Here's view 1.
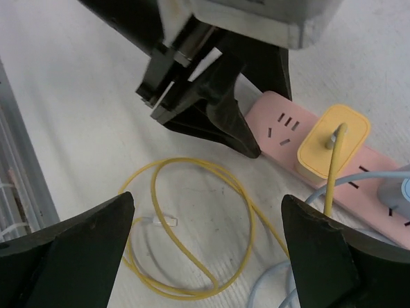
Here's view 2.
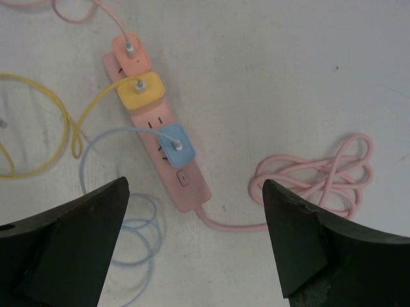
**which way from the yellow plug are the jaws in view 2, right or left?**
right

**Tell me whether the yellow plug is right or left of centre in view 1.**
right

